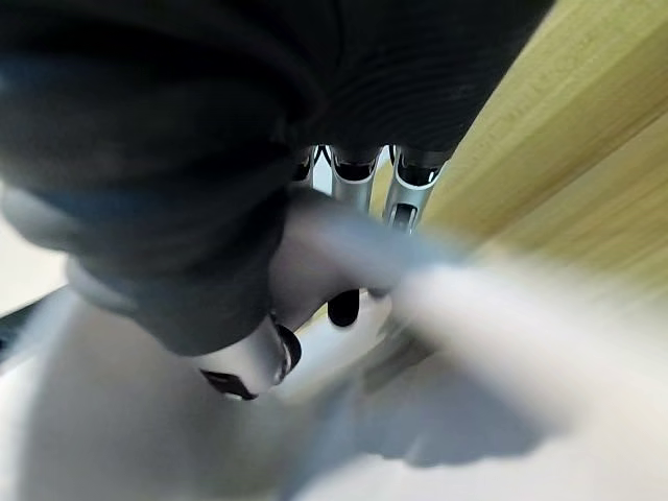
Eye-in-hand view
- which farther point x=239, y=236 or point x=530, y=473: point x=530, y=473
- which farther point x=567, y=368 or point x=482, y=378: point x=482, y=378
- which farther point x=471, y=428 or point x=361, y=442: point x=361, y=442
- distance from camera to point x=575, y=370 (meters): 0.088
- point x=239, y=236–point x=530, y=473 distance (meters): 0.122
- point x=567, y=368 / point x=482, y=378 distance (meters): 0.037
